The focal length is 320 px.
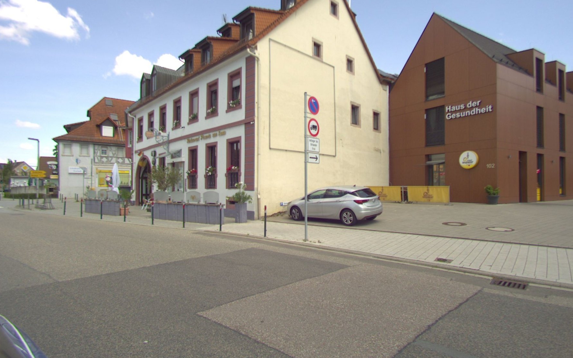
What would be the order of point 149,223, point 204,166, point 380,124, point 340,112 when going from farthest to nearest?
1. point 380,124
2. point 340,112
3. point 204,166
4. point 149,223

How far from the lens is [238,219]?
13.7 meters

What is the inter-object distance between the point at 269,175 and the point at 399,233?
7.03 meters

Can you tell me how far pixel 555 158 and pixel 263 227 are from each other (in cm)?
2091

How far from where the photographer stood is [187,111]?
19.6 metres

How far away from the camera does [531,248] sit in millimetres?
7753

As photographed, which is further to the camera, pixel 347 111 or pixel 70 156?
pixel 70 156

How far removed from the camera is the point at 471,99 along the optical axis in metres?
18.7

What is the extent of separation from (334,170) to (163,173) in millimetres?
9469

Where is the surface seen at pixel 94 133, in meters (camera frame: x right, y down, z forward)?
(-26.29, -6.07, 43.50)

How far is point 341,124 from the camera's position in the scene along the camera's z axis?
63.9 ft

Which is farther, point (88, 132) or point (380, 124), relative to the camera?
point (88, 132)

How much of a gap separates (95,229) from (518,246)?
1288 centimetres

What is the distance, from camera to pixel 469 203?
15.5 metres

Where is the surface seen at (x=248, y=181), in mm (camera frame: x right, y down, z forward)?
(-1795, 122, 14990)

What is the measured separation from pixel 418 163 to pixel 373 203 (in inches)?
436

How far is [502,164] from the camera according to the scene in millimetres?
17798

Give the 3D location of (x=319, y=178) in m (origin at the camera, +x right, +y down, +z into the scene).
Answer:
(1.80, -0.02, 17.84)

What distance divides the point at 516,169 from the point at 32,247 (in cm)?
2212

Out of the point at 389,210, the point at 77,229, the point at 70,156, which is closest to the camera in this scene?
the point at 77,229

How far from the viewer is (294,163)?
1646cm

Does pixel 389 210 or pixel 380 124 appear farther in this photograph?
pixel 380 124

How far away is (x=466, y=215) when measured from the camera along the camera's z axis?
1248 centimetres
